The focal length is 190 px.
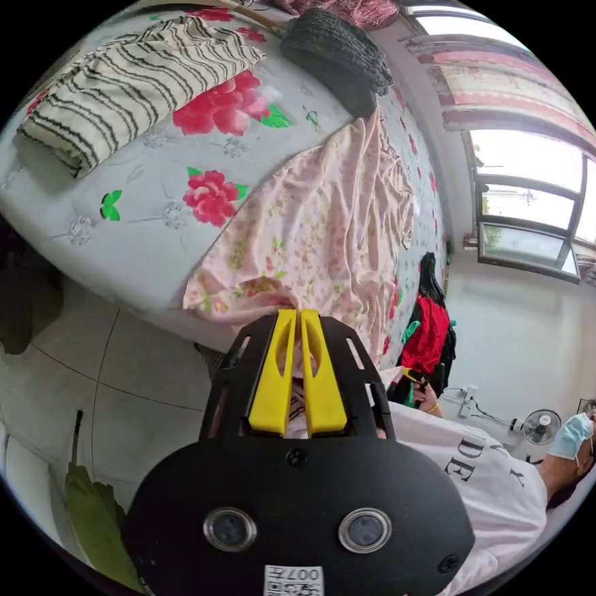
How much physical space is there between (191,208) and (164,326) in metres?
0.15

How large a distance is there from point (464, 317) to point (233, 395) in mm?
2407

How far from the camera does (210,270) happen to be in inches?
8.56

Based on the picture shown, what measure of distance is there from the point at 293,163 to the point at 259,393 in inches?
13.59

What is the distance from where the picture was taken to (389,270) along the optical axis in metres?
0.58

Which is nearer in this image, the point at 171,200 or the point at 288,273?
the point at 171,200

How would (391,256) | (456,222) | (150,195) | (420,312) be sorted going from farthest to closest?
(456,222) > (420,312) > (391,256) > (150,195)

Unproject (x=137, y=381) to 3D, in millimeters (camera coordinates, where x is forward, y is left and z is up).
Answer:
(663, 766, -384)

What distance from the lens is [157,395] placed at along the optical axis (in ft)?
2.36

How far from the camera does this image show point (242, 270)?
248 millimetres

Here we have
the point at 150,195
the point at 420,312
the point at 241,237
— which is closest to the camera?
the point at 150,195

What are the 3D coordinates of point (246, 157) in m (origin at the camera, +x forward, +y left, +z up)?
(0.230, 0.075, 0.204)

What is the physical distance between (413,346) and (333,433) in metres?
1.01

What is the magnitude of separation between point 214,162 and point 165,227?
0.11 metres

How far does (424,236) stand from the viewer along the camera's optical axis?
0.93 m

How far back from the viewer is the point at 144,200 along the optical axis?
155 millimetres

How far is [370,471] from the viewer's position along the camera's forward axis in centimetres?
3.8

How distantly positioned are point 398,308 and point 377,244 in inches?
13.57

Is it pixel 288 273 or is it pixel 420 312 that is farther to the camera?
pixel 420 312

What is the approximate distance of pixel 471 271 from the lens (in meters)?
1.71

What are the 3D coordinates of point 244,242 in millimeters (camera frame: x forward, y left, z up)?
(247, 72, 74)

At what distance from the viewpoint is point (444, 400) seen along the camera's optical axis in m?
1.39
